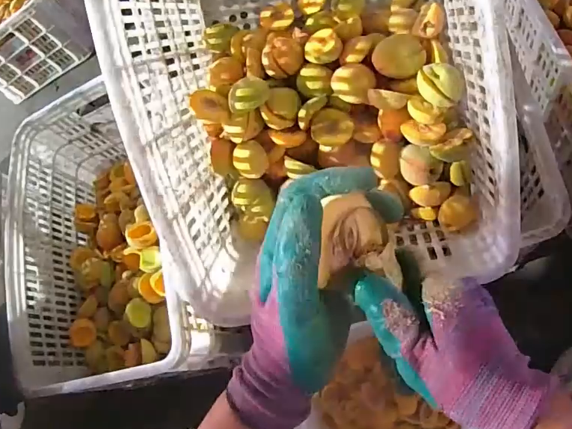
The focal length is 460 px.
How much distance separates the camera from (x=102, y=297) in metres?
0.842

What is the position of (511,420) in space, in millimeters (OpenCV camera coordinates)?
(122, 113, 212)

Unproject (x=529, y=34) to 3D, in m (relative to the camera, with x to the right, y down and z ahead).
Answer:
(0.386, -0.321, 0.655)

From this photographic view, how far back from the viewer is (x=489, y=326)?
0.779 feet

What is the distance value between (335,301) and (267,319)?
0.044 metres

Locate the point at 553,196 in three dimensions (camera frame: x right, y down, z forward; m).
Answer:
(0.325, -0.032, 0.498)

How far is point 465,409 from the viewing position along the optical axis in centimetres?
22.1

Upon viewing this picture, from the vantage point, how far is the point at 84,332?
832mm

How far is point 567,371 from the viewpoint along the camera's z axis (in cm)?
61.3

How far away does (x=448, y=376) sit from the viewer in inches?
8.77

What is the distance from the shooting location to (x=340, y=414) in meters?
0.649

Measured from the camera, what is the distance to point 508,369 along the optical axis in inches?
8.77

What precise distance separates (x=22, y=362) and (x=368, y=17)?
75.4cm

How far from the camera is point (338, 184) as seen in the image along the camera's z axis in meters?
0.255
